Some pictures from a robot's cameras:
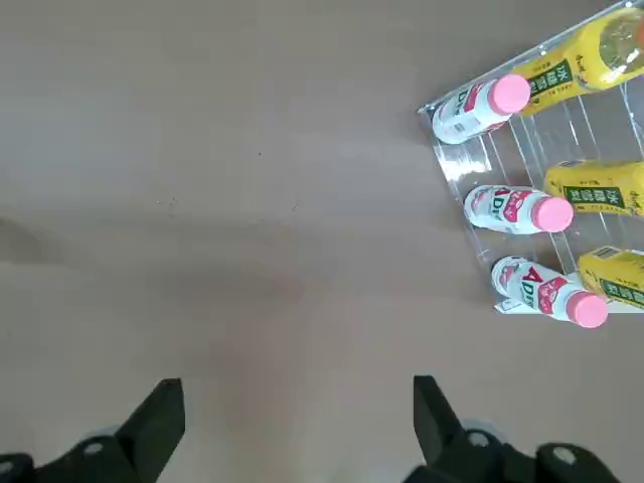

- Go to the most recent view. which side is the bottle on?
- right
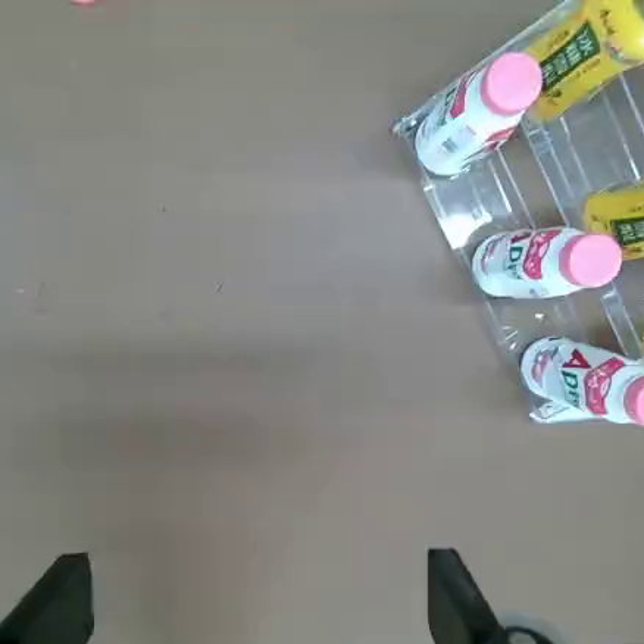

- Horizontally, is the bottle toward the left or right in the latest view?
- right
